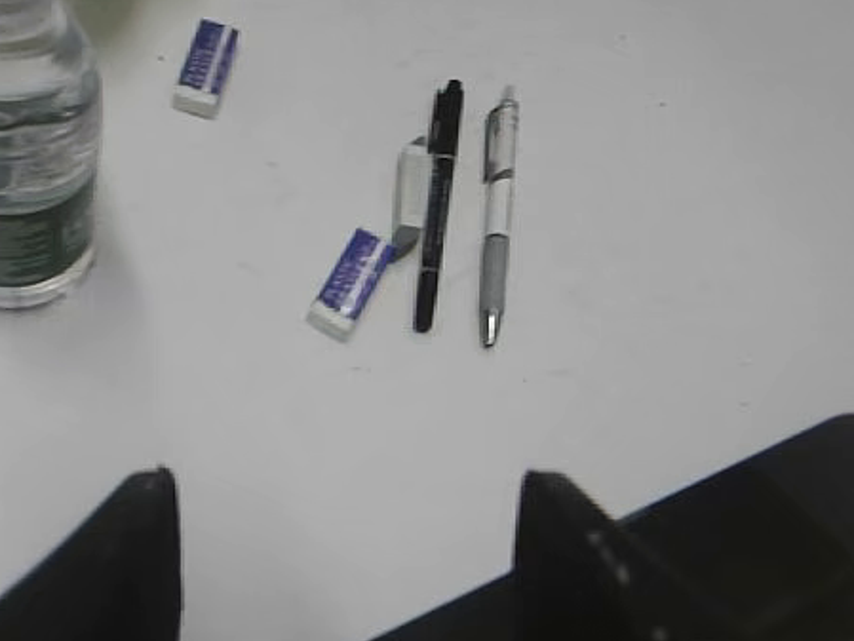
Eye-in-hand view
Were the black pen @ 449,101 moved across to the gripper's other side, would it appear left of the gripper in the image? Yes.
To guard the eraser @ 213,50 against a sideways collision with the silver pen @ 504,116, on which side of the eraser @ 213,50 should a bumper go, right or left? Right.
Which side of the eraser @ 213,50, right or left in the image, would need padding to protect it from a sideways knock against the black pen @ 449,101? Right.
